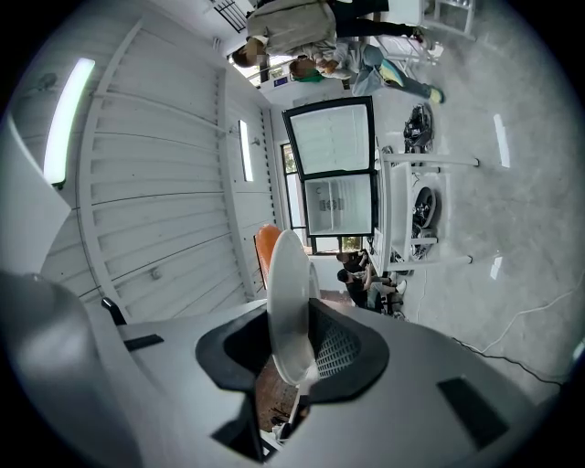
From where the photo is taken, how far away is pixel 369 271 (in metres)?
2.079

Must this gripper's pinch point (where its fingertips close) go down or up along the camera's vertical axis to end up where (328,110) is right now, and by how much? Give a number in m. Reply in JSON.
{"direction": "up", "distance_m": 0.652}

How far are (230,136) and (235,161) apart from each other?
51.1cm

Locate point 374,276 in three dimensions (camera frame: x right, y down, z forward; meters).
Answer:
(1.327, 0.735, 2.045)

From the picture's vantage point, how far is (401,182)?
78.2 cm

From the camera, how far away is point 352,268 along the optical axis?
115.77 inches

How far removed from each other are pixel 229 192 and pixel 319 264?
125.93 inches

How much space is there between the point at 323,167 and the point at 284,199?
335.7cm

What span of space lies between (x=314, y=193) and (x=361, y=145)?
53.5cm

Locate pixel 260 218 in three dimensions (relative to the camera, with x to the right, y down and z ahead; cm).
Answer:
(-83.5, -32.6, 329.1)

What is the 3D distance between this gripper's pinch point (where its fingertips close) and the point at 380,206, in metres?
0.865

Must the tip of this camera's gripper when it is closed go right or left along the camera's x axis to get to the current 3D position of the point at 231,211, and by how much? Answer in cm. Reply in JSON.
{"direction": "left", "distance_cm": 107.3}

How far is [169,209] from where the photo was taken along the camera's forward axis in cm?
135.1

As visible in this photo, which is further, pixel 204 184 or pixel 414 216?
pixel 204 184

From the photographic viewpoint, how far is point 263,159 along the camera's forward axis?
11.570ft

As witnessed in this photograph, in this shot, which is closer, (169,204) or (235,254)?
(169,204)

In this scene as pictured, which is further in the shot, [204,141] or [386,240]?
[204,141]

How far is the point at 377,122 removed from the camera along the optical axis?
208.6 cm

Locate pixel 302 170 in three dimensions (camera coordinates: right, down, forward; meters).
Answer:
(0.048, -0.382, 0.807)

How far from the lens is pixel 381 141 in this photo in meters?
2.148

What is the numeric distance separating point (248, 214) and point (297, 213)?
66.56 inches

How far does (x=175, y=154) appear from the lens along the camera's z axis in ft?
4.430

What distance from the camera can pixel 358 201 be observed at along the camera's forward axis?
1006mm

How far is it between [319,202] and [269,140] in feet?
11.864

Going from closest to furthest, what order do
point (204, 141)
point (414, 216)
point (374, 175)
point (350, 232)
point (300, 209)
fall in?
point (374, 175), point (350, 232), point (414, 216), point (204, 141), point (300, 209)

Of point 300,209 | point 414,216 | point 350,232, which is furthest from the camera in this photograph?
point 300,209

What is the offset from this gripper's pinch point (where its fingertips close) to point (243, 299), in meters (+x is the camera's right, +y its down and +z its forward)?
(-1.009, 1.294, 2.408)
